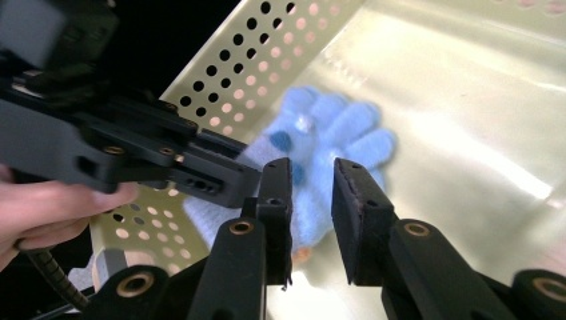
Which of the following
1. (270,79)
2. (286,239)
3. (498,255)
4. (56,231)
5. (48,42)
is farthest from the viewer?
(270,79)

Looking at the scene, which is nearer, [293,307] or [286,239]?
[286,239]

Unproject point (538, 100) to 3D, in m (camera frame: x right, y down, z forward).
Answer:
(0.141, -0.033, 0.159)

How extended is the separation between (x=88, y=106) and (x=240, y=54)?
4.40 inches

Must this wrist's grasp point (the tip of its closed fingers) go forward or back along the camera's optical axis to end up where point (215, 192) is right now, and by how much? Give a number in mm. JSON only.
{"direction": "forward", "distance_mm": 35}

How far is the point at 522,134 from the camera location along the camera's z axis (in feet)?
0.52

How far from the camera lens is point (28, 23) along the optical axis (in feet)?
0.38

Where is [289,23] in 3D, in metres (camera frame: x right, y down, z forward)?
(0.005, -0.107, 0.226)

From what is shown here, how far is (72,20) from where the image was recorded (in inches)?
4.63

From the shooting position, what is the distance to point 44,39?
0.390ft

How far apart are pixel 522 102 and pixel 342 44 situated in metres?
0.14

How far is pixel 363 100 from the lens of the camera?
21.8cm

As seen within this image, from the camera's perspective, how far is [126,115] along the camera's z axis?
0.535 feet

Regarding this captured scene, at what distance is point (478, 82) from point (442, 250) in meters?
0.17

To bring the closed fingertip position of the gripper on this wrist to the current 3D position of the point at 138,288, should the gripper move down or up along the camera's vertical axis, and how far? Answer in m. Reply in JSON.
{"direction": "down", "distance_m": 0.018}

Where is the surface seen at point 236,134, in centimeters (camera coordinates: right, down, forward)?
(-4.1, -2.3, 26.3)

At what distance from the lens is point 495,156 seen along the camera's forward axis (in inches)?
6.30

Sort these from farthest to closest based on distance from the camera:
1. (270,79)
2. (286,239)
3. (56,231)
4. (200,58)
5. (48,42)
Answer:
(270,79)
(200,58)
(56,231)
(48,42)
(286,239)

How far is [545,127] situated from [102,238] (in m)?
0.27

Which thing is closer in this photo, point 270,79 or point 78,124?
point 78,124

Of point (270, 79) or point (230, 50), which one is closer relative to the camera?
point (230, 50)

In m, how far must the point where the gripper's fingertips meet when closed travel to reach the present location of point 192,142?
0.08

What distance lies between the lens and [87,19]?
0.12 m

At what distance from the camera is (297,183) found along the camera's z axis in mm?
193

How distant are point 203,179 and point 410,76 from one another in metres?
0.16

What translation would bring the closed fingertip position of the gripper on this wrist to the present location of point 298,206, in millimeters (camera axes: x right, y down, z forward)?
(1, 23, 74)

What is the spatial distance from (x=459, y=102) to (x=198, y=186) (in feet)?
0.54
